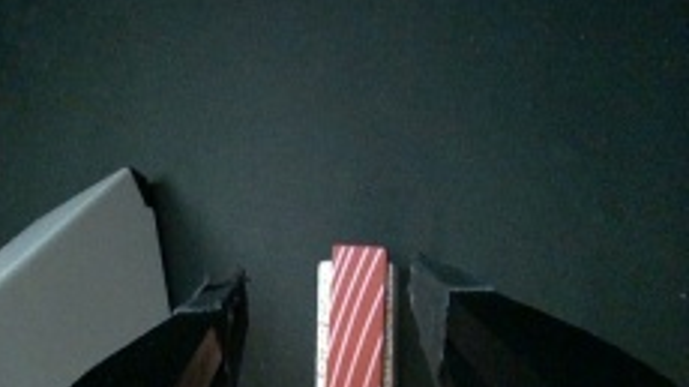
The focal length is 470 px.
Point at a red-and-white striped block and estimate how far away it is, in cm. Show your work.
Position in the image: (363, 358)
Edges: (331, 360), (382, 363)
Apparent size = √((382 - 331)² + (363 - 360)²) = 51 px
Actual size ≈ 2.0 cm
Depth = focal length · actual size / apparent size = 470 · 2.0 / 51 = 18.4 cm
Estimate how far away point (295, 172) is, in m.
0.24
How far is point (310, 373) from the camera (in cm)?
22.7
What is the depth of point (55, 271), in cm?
18.7
